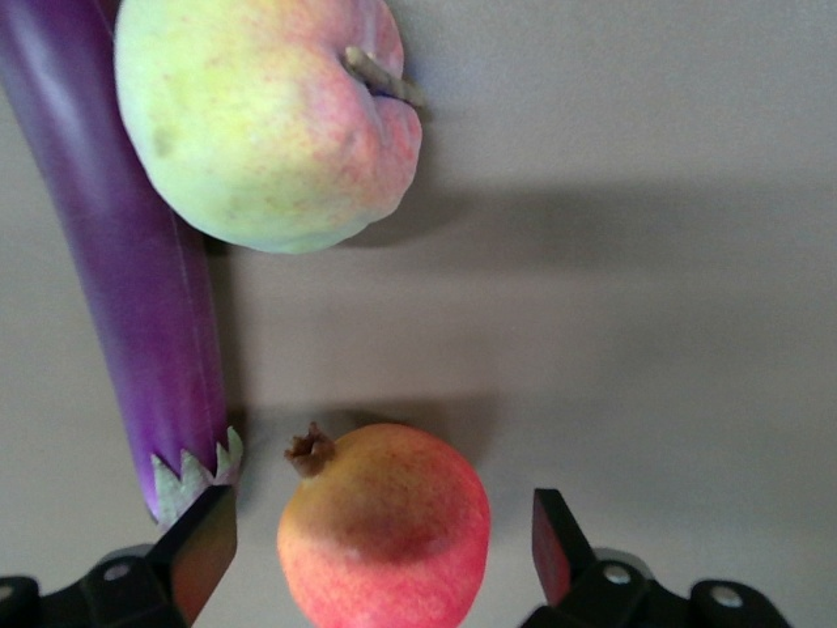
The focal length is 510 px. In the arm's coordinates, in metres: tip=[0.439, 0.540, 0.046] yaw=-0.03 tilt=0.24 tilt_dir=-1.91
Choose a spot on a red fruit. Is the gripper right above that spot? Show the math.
Red fruit: pixel (385, 537)
Where the gripper would land: (388, 500)
Error right in the image ≈ 0.000 m
Error up in the image ≈ -0.007 m
Image right, in the arm's axes = (cos(yaw), sin(yaw)) = (cos(-0.03), sin(-0.03)) = (1.000, -0.030)
Image up, in the arm's axes = (-sin(yaw), cos(yaw)) = (0.030, 1.000)
Move = error right × image right + error up × image up = 0.000 × (1.000, -0.030) + (-0.007) × (0.030, 1.000) = (0.000, -0.007) m
Goal = tip + move = (0.439, 0.540) + (0.000, -0.007) = (0.439, 0.533) m
Distance to move = √(0.000² + (-0.007)²) = 0.007 m
Lined up (within 0.02 m)? 0.007 < 0.02, so yes
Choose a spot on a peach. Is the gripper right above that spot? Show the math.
Peach: pixel (260, 126)
Where the gripper would land: (388, 500)
Error right in the image ≈ -0.020 m
Error up in the image ≈ 0.114 m
Image right, in the arm's axes = (cos(yaw), sin(yaw)) = (cos(-0.03), sin(-0.03)) = (1.000, -0.030)
Image up, in the arm's axes = (-sin(yaw), cos(yaw)) = (0.030, 1.000)
Move = error right × image right + error up × image up = -0.020 × (1.000, -0.030) + 0.114 × (0.030, 1.000) = (-0.017, 0.115) m
Goal = tip + move = (0.439, 0.540) + (-0.017, 0.115) = (0.422, 0.655) m
Distance to move = √((-0.017)² + 0.115²) = 0.116 m
Lined up (within 0.02 m)? 0.116 ≥ 0.02, so no
